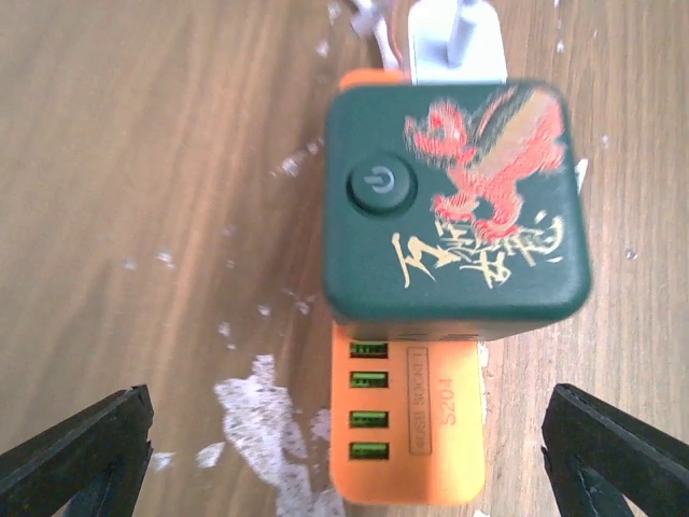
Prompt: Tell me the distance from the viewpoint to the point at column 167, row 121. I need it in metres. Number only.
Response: 0.200

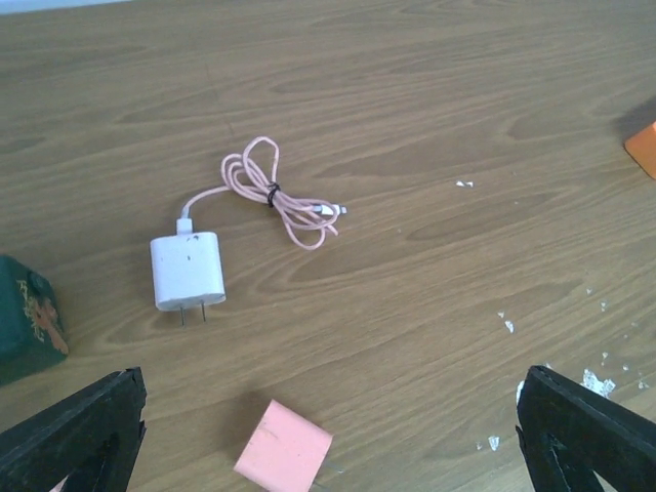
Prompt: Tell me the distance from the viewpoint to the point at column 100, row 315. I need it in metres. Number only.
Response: 0.255

